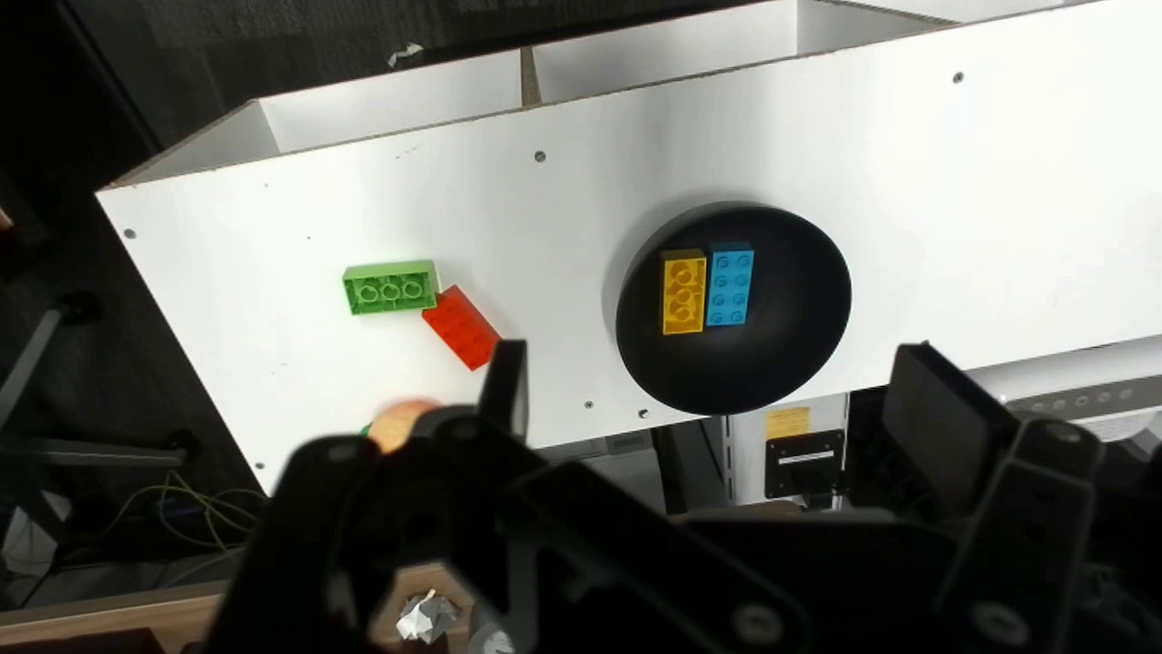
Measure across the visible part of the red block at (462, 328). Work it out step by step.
Real size ≈ 3.6 cm
Endpoints: (446, 343), (480, 312)
Size in pixels = √((480 − 446)² + (343 − 312)²) = 46 px
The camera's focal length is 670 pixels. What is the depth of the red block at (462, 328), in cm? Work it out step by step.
Depth = focal length × real size / size in pixels = 670 × 3.6 / 46 = 52.4 cm
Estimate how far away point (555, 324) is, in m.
0.55
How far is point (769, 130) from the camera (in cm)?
47.9
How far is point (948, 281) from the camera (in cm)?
54.7
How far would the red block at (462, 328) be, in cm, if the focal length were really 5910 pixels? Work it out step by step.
Depth = focal length × real size / size in pixels = 5910 × 3.6 / 46 = 462.5 cm
